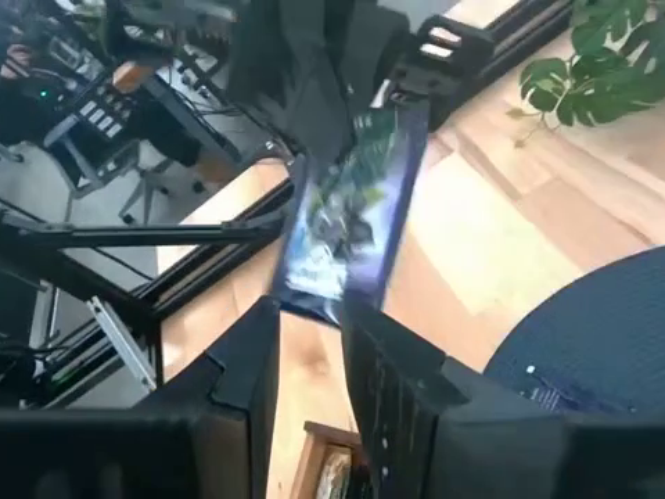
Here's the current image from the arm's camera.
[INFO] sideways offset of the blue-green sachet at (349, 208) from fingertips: Right 0.6 inches
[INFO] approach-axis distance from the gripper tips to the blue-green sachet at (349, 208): 1.7 inches
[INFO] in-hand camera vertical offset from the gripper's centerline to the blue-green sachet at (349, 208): Up 0.7 inches
